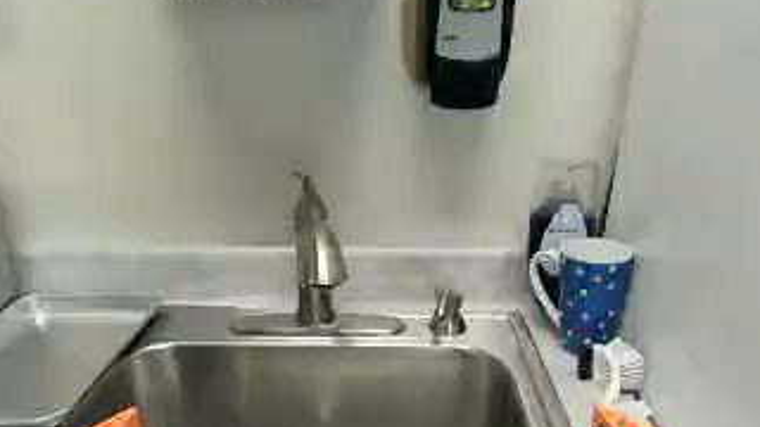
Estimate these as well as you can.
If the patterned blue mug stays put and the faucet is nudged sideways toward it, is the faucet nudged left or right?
Right.

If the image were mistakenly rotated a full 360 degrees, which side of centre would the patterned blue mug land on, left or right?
Right.

